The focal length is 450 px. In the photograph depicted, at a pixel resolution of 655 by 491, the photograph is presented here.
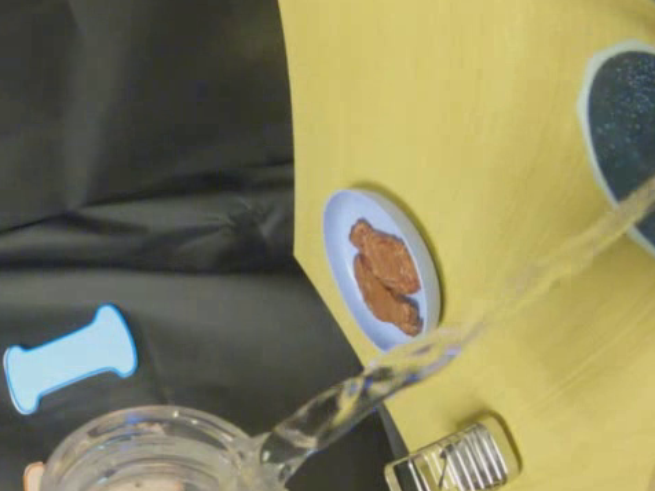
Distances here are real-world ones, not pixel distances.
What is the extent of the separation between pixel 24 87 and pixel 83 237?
0.444 m

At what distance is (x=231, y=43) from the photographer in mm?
893

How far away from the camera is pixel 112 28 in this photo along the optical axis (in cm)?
77.1

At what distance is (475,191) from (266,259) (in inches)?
23.84

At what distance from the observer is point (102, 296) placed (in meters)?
0.810

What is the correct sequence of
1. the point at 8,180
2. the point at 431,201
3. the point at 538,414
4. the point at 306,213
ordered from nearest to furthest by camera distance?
the point at 538,414
the point at 431,201
the point at 306,213
the point at 8,180

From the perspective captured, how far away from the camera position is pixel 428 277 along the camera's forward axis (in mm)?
378

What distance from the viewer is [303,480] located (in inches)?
23.15

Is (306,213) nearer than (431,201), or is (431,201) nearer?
(431,201)

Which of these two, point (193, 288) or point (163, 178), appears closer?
point (193, 288)

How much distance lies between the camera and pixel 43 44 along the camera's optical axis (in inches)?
29.01

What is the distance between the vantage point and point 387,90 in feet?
1.172

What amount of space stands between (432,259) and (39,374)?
73.5 cm

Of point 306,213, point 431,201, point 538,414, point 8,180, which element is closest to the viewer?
point 538,414

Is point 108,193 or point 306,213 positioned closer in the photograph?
point 306,213

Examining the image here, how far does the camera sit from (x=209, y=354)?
723mm

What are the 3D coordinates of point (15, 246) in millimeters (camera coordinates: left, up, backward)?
(768, 33, -949)

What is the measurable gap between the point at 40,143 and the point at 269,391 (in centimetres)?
82.0

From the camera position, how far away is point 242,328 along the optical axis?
756 mm

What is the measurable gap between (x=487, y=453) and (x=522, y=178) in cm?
23.1

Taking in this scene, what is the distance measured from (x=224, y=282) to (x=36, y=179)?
59.1cm

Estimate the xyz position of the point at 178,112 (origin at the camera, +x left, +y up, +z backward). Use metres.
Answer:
(0.308, 0.363, -0.964)

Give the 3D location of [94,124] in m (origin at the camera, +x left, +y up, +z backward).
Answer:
(0.491, 0.345, -0.908)
